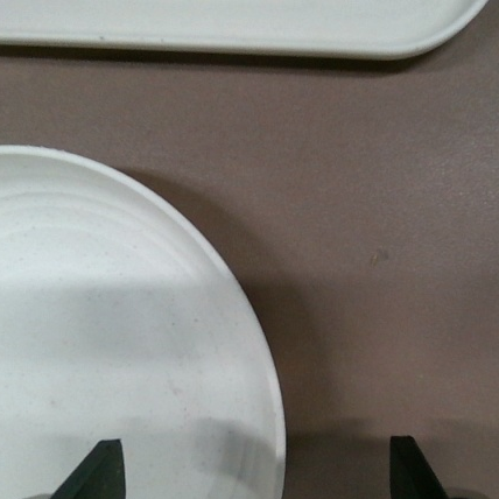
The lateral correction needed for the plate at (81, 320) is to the left.
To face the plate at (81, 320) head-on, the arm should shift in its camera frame up.
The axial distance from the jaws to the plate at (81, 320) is 19 millimetres.
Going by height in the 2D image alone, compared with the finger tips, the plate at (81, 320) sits higher.
